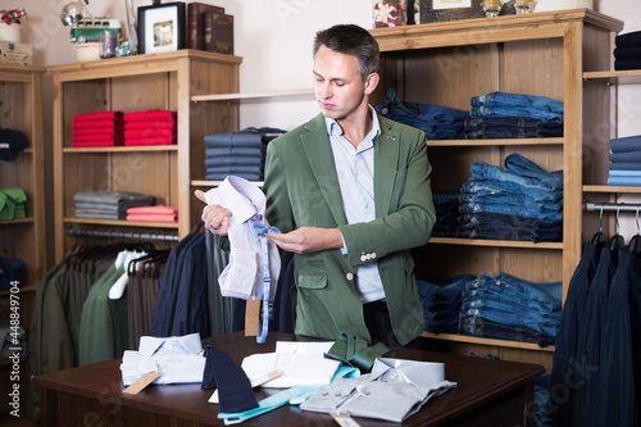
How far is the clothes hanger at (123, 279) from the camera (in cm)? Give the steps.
Edge pixels: (136, 251), (108, 298)
Actual size ≈ 29.2 cm
Size in the image = √((136 - 108)² + (298 - 251)²) = 55 px
Focal length ≈ 760 px
Depth = focal length × actual size / size in the image = 760 × 29.2 / 55 = 403.5 cm
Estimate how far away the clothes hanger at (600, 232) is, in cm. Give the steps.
Edge pixels: (602, 207), (594, 242)
Actual size ≈ 14.5 cm
Size in the image = √((602 - 594)² + (242 - 207)²) = 36 px
Depth = focal length × actual size / size in the image = 760 × 14.5 / 36 = 306.1 cm
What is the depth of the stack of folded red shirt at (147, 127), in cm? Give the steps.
Edge pixels: (124, 128), (177, 127)
Actual size ≈ 29.7 cm
Size in the image = √((177 - 124)² + (128 - 127)²) = 53 px
Depth = focal length × actual size / size in the image = 760 × 29.7 / 53 = 425.9 cm
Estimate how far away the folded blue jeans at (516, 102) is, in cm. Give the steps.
Edge pixels: (470, 98), (563, 104)
Actual size ≈ 39.8 cm
Size in the image = √((563 - 470)² + (104 - 98)²) = 93 px
Depth = focal length × actual size / size in the image = 760 × 39.8 / 93 = 325.2 cm
